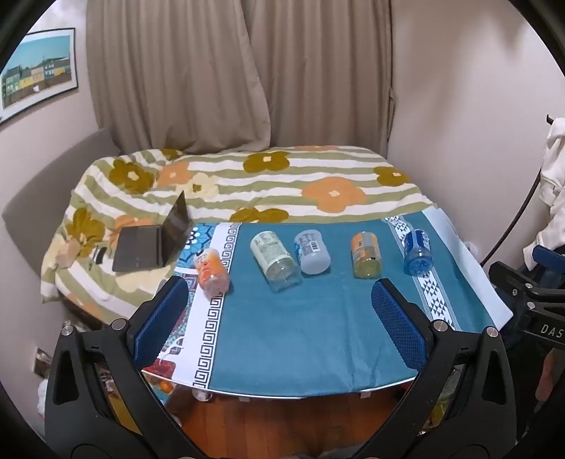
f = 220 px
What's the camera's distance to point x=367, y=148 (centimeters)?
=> approximately 156.2 cm
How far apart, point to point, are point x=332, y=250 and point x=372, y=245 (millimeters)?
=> approximately 100 mm
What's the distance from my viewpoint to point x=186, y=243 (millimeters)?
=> approximately 504 mm
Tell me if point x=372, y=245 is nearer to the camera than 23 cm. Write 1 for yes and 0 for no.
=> 0
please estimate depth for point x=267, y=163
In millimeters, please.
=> approximately 1195 mm
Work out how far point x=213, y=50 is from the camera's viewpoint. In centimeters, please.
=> approximately 101.6 cm
